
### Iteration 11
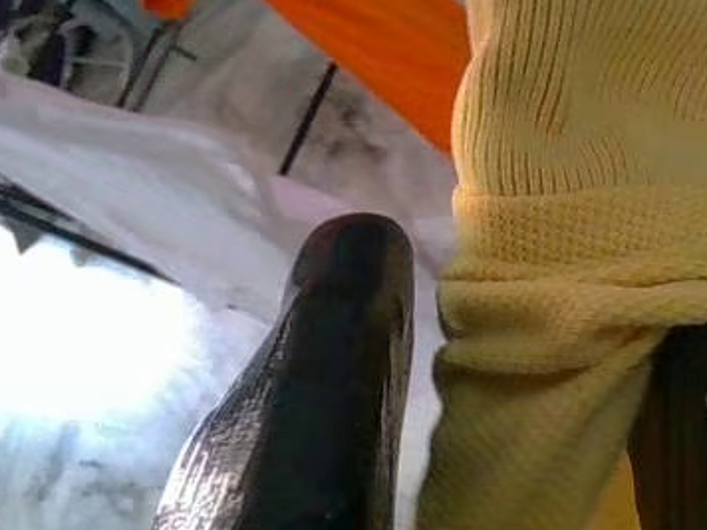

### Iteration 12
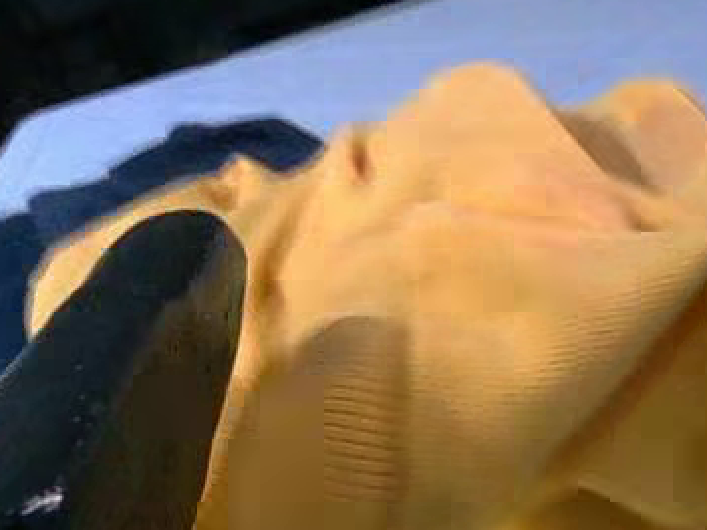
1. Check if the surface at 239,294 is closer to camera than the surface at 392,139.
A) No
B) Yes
B
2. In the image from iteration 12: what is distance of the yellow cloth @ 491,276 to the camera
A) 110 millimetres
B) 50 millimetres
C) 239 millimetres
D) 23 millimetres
A
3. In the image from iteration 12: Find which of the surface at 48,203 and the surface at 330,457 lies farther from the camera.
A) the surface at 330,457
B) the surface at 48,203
B
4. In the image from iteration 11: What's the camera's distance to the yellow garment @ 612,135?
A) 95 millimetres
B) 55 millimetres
A
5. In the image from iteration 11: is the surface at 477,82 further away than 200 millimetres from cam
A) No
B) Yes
A
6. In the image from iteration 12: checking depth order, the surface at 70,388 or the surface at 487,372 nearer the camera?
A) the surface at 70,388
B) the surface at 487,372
A
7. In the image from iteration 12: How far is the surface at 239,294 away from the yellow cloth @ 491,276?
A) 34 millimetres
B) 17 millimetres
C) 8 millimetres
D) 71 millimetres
A
